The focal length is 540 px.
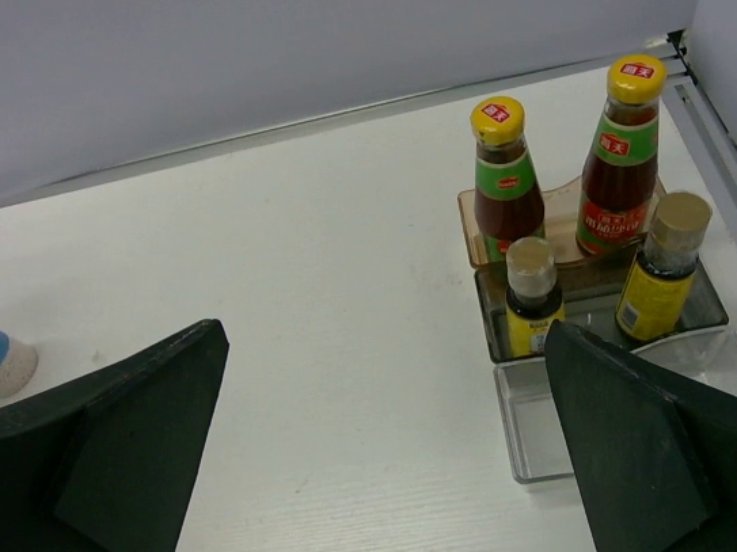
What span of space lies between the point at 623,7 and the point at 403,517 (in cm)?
55.6

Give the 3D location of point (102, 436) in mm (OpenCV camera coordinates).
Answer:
(-44, 26, 89)

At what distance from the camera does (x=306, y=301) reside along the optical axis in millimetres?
523

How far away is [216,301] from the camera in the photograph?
0.55 metres

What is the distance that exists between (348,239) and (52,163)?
1.561ft

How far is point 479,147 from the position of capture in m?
0.34

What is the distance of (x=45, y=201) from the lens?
72.2 cm

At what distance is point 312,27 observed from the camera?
573 mm

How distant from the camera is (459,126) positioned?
58.8 cm

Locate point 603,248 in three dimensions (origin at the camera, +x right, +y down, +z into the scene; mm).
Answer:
(191, -22, 428)

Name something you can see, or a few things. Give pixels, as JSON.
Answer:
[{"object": "stepped clear tray", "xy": [550, 453]}]

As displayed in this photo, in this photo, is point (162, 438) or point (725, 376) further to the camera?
point (725, 376)

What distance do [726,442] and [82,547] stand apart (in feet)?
0.31

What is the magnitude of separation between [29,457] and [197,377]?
0.196ft

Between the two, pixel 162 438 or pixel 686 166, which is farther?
pixel 686 166

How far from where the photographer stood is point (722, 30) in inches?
20.37

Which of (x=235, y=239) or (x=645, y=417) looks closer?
(x=645, y=417)

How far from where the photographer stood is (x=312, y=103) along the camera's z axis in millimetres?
665
